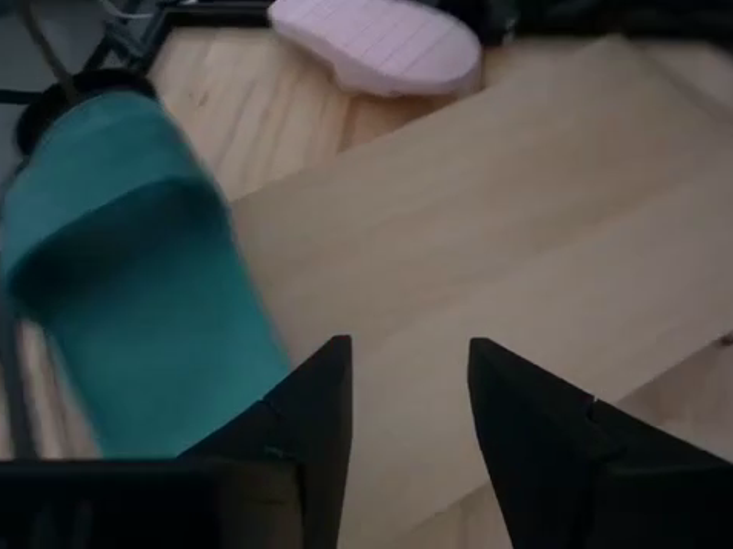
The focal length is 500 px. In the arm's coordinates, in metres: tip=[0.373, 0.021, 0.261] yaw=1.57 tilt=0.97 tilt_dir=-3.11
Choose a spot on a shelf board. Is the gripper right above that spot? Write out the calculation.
Shelf board: pixel (563, 226)
Spot straight below the gripper: (403, 489)
Error right in the picture ≈ 0.091 m
Error up in the picture ≈ 0.129 m
Picture right, in the arm's axes = (cos(yaw), sin(yaw)) = (cos(1.57), sin(1.57)) = (0.001, 1.000)
Picture up, in the arm's axes = (-sin(yaw), cos(yaw)) = (-1.000, 0.001)
Move = error right × picture right + error up × picture up = 0.091 × (0.001, 1.000) + 0.129 × (-1.000, 0.001) = (-0.129, 0.091) m
Goal = tip + move = (0.373, 0.021) + (-0.129, 0.091) = (0.244, 0.112) m
Length of the move = √((-0.129)² + 0.091²) = 0.158 m
Lined up (within 0.02 m)? 0.158 ≥ 0.02, so no
